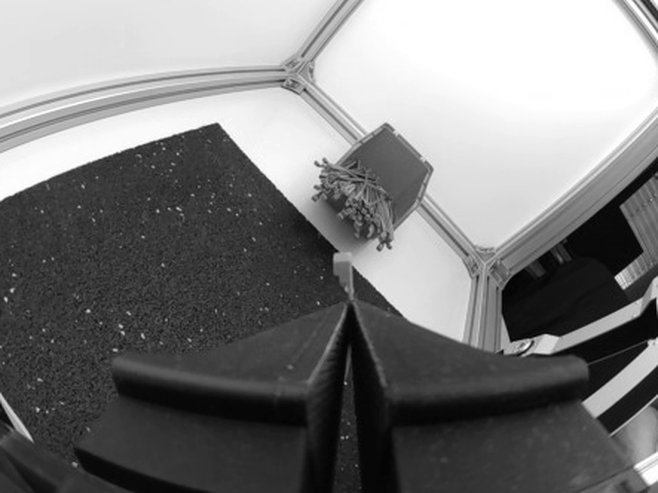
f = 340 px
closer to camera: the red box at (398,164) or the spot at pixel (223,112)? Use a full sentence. Checking the red box at (398,164) against the spot at pixel (223,112), the one with less depth is the spot at pixel (223,112).
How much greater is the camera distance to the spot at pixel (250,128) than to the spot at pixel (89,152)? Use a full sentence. With the spot at pixel (89,152) set to zero depth, the spot at pixel (250,128) sits at 9.6 inches.
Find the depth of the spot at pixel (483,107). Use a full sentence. Looking through the camera, the spot at pixel (483,107) is about 26.1 inches away.
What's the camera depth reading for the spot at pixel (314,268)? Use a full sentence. The z-distance from the camera to the spot at pixel (314,268) is 18.3 inches.
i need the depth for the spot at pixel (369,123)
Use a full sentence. The scene depth at the spot at pixel (369,123) is 31.4 inches.
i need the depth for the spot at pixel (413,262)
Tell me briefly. The spot at pixel (413,262) sits 25.9 inches from the camera.
